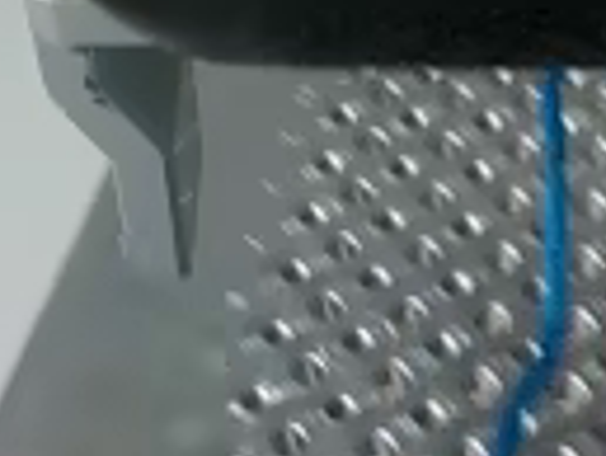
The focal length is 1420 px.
Give me the depth of point [49, 148]. [inches] Round it.
Answer:
Somewhere near 58 inches.
How far does point [420, 152] lie from the point of view of this shot (inches)? Round it.
Answer:
I'd say 15 inches.
Estimate the true distance between point [420, 152] and point [307, 453]. [inches] Round it.
Answer:
I get 4 inches.
how far away is point [321, 303] from the camera in this shot
[inches] Round it.
Answer:
That's 14 inches.
Give me the depth of point [307, 453]. [inches] Round it.
Answer:
I'd say 12 inches.
